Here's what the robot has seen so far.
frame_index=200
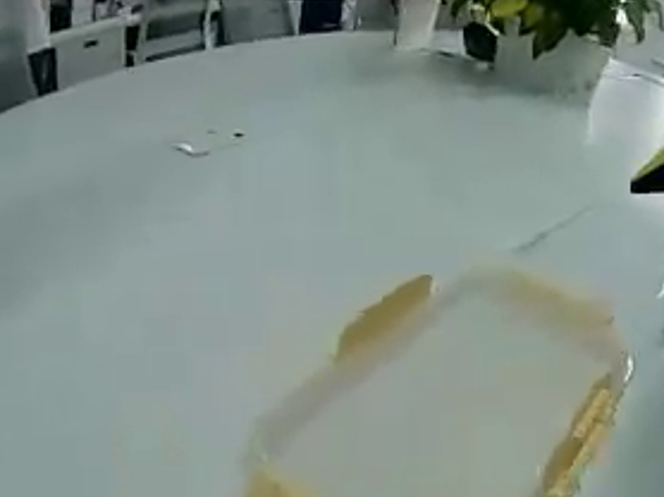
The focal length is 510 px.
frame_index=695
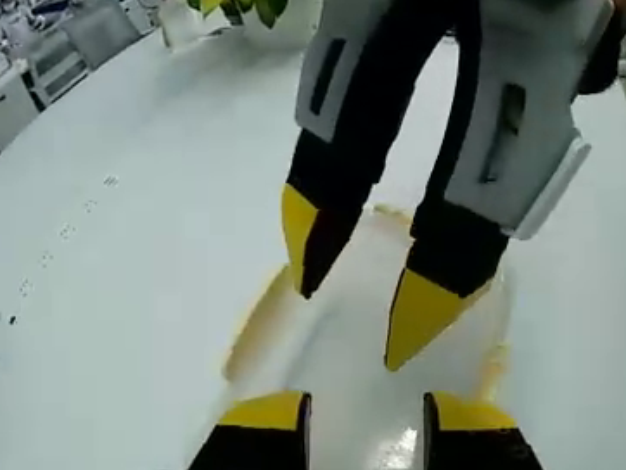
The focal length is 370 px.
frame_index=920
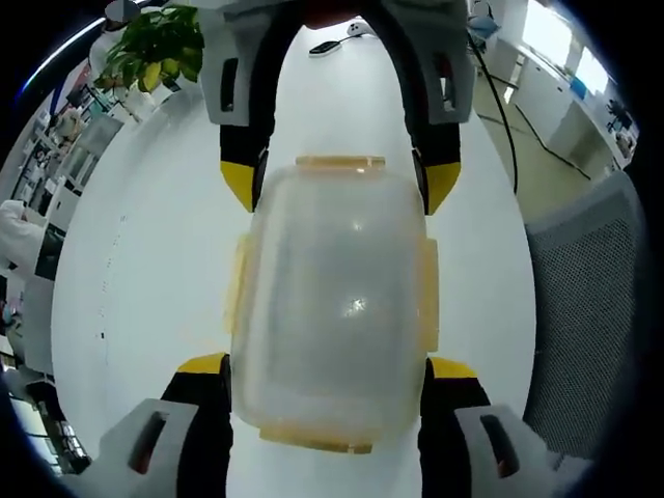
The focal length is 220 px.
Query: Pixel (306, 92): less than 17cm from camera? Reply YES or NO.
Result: NO
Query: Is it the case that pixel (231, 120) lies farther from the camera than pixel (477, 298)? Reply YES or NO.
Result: NO
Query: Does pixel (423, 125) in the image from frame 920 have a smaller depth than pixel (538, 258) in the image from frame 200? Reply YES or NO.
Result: YES
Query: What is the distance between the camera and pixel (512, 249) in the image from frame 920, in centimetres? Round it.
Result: 18cm
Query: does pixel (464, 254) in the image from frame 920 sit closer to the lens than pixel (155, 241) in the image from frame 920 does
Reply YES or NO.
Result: YES
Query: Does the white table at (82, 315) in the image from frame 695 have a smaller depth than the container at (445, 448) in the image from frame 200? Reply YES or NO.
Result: NO
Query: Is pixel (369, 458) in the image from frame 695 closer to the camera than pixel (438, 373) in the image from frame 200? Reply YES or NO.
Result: YES
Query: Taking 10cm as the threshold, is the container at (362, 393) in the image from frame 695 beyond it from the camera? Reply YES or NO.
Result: YES
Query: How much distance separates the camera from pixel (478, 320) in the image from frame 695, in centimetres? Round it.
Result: 22cm
